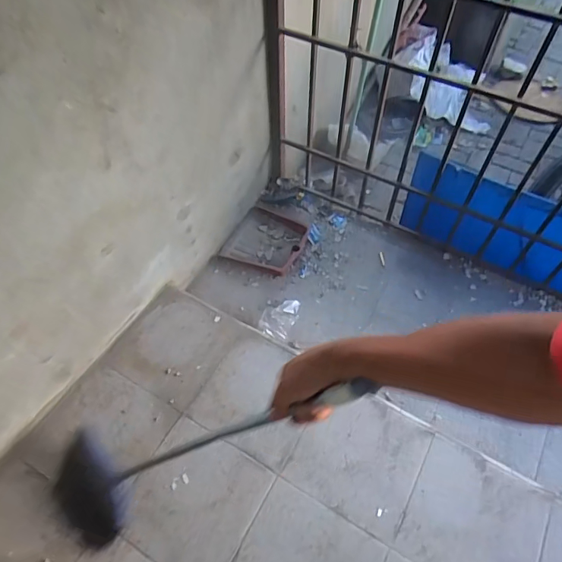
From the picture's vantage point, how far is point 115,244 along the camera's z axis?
1079 mm

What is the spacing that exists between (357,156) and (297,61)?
2.395 feet

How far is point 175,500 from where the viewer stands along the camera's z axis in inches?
41.18

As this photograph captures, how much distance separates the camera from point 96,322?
1162 mm

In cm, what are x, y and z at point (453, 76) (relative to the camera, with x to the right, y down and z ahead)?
(96.2, -114.4, 243.2)

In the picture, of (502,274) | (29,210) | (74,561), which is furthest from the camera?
(502,274)

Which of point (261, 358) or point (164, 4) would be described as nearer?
point (164, 4)

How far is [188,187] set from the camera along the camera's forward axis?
4.268ft

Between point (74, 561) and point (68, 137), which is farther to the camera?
point (74, 561)

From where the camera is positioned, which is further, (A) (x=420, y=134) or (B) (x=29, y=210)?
(A) (x=420, y=134)

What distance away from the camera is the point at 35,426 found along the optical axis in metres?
1.114

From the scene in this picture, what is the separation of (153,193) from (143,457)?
0.683m

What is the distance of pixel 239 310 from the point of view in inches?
58.08

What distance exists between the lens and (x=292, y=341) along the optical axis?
1426 mm

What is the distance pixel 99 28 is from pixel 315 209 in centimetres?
105.9

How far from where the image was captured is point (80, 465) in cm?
108.3

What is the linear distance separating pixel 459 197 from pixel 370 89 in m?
1.113

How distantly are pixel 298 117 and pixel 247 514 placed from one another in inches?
48.57

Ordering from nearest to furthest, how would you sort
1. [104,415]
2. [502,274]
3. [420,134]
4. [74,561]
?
1. [74,561]
2. [104,415]
3. [502,274]
4. [420,134]

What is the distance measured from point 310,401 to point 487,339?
0.233 meters

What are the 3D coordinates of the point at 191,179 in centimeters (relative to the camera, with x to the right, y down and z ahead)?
(-26.5, -29.9, 128.3)

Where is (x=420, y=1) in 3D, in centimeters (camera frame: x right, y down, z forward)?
(69.9, -140.0, 218.2)

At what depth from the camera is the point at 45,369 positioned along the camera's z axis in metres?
1.072
